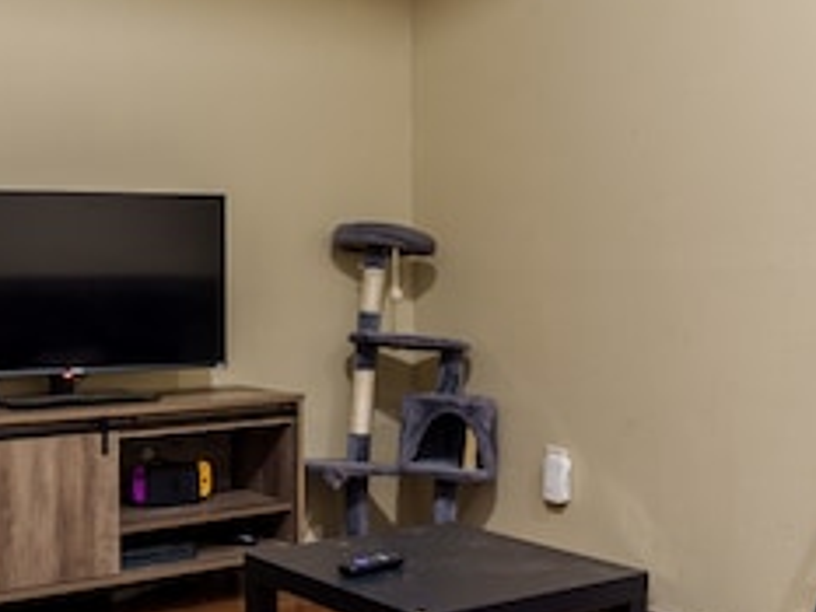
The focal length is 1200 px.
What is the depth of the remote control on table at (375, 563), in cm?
220.5
